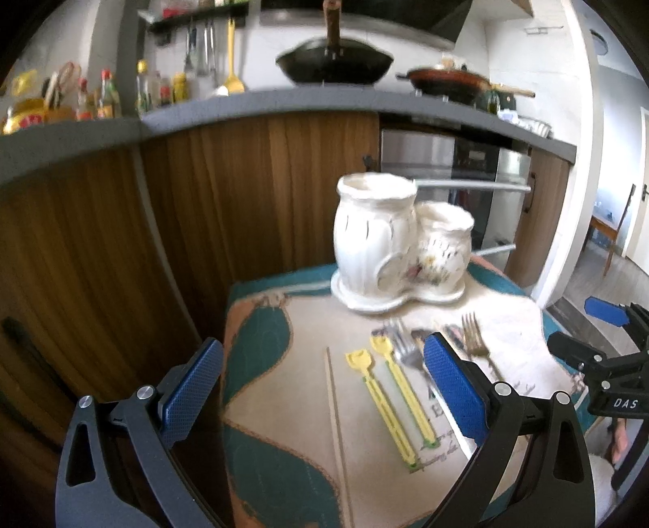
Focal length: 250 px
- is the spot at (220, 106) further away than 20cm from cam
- yes
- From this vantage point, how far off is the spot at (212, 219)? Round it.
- 45cm
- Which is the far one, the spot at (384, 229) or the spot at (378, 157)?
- the spot at (378, 157)
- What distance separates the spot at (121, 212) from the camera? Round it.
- 29cm
